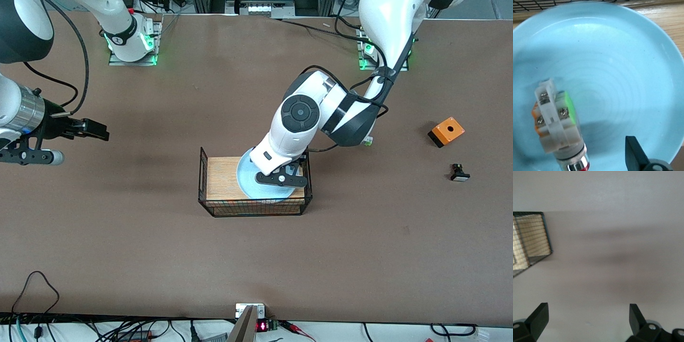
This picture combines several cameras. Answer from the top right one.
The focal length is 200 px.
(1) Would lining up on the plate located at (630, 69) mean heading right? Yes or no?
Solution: Yes
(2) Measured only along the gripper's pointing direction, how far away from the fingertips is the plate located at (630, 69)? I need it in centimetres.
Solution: Roughly 2.7 centimetres ahead of the tips.
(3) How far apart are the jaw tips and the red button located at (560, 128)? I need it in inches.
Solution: That's about 0.7 inches.
